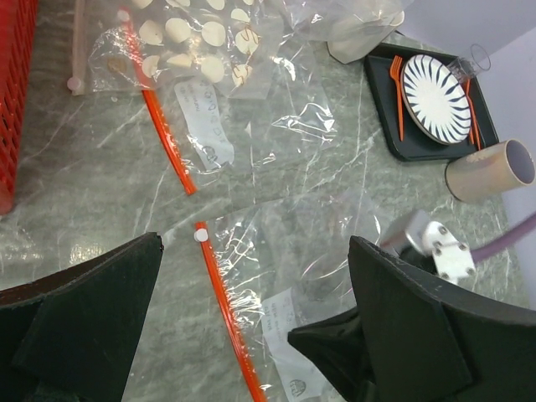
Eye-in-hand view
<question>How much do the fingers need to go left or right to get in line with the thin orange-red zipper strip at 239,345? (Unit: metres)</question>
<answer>Something like 0.027 m left.</answer>
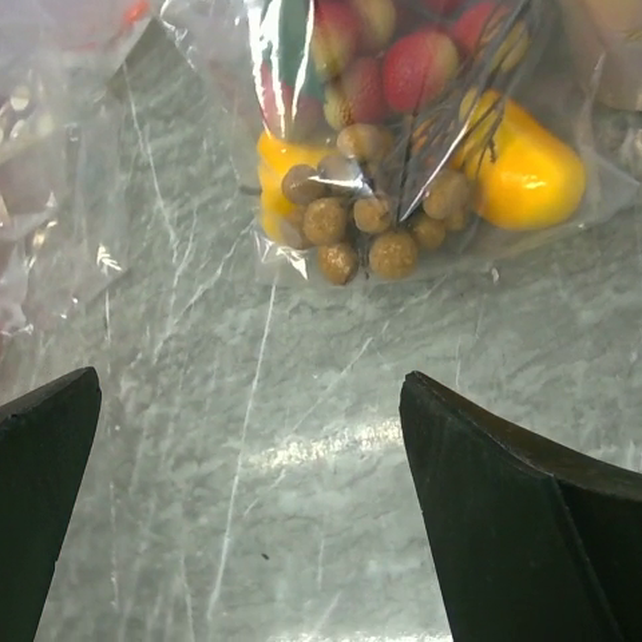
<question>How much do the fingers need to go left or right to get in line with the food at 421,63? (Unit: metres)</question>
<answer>Something like 0.083 m right.</answer>
